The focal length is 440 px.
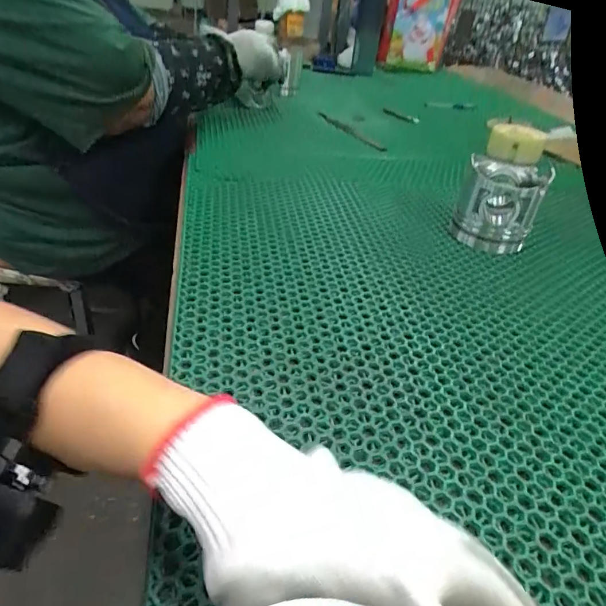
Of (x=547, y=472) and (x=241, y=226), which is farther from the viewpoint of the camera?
(x=241, y=226)

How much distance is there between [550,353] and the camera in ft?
1.27

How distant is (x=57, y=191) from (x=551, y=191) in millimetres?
856

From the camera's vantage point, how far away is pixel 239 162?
0.90 meters

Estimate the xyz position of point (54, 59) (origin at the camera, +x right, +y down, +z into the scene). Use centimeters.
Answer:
(-34.1, -33.4, 60.9)

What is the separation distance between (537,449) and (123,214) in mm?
735

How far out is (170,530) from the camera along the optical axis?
0.24 metres

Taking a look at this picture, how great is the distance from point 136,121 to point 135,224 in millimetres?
180

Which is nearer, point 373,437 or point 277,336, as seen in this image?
point 373,437

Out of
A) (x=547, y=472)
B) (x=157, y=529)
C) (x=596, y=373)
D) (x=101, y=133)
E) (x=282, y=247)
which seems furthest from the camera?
(x=101, y=133)

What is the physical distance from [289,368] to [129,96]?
50.5cm

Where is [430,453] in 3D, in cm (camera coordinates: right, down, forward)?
(8.5, 10.0, 29.6)

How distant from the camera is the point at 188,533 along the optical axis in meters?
0.24

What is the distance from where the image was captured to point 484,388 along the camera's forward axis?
347mm

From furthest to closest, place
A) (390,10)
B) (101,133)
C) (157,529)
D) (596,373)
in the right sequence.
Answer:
(390,10), (101,133), (596,373), (157,529)

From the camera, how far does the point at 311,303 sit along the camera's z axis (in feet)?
1.37

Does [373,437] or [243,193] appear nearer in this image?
[373,437]

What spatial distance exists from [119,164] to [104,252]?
7.84 inches

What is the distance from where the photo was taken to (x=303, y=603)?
0.15 metres

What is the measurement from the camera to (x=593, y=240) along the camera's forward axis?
0.73m

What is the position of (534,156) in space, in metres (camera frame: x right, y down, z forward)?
(0.416, -0.262, 0.798)

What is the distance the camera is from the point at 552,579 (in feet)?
0.78

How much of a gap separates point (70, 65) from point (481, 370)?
26.59 inches
